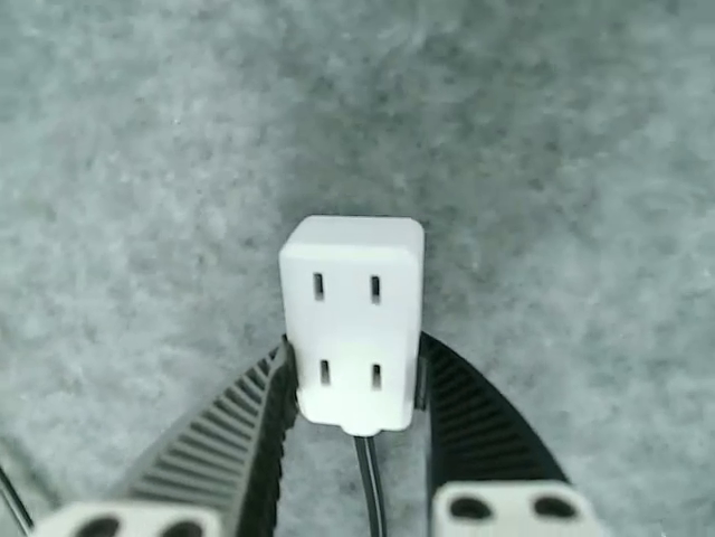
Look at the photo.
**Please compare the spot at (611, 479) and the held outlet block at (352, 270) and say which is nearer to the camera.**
the held outlet block at (352, 270)

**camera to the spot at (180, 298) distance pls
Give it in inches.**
5.5 inches

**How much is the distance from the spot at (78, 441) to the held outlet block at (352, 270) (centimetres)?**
12.7 centimetres

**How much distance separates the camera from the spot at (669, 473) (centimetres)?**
15.2 centimetres

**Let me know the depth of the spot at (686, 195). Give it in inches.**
4.5 inches

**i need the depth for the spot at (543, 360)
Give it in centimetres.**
13.9 centimetres

